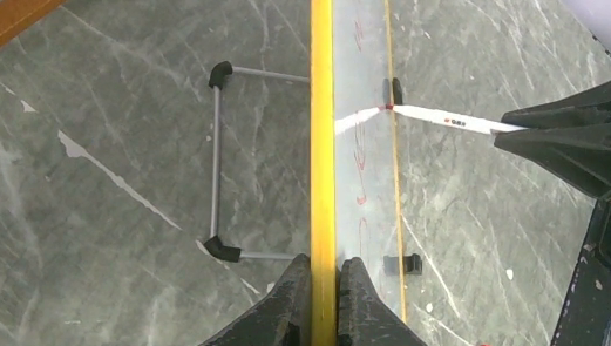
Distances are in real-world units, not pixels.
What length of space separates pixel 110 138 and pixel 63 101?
3.8cm

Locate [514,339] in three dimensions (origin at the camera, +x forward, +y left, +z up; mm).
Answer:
(441, -193, -153)

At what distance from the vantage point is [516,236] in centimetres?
49.0

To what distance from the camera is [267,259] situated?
1.227 ft

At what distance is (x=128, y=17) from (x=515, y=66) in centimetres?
42.7

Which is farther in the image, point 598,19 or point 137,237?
point 598,19

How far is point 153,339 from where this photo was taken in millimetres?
323

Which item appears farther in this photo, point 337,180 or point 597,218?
point 597,218

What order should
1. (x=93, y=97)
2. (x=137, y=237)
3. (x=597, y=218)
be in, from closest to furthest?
(x=137, y=237)
(x=93, y=97)
(x=597, y=218)

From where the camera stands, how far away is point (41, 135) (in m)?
0.34

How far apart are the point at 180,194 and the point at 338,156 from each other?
0.25 meters

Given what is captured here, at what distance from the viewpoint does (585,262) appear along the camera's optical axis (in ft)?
1.70

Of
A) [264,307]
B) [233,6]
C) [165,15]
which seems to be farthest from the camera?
[233,6]

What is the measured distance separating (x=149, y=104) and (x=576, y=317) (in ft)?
1.46

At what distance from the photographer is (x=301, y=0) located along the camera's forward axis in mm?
483

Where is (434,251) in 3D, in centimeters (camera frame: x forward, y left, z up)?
(44.1, -11.6, -7.0)

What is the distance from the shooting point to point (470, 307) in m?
0.43

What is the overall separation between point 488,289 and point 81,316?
0.34 m

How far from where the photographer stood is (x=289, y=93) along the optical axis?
0.44 m

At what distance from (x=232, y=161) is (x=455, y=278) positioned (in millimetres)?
221

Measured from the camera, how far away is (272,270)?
0.37 meters

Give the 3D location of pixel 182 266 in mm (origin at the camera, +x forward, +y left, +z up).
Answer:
(348, 82, -64)

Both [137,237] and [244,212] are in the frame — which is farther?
[244,212]
